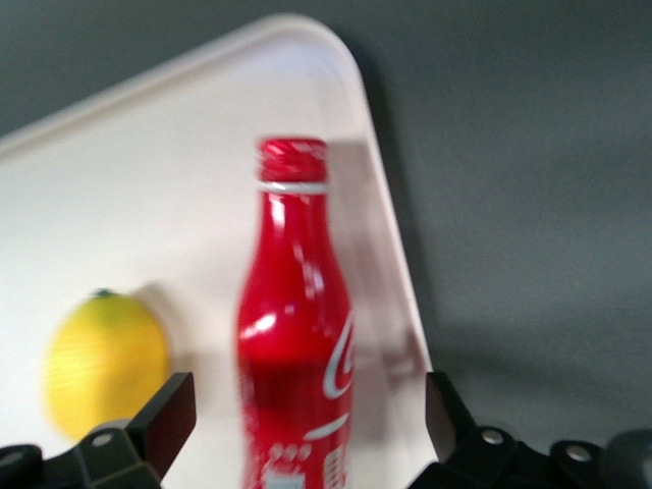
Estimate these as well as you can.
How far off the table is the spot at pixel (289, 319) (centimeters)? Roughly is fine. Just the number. 5
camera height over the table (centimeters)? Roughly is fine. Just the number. 18
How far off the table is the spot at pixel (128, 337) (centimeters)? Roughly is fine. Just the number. 3
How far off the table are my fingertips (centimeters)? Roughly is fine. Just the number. 4
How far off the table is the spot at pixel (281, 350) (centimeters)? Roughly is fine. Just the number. 5
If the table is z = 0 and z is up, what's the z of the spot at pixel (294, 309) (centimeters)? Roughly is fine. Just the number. 4
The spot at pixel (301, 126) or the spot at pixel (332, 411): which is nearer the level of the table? spot at pixel (301, 126)
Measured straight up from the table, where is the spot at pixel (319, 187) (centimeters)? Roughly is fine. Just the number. 3
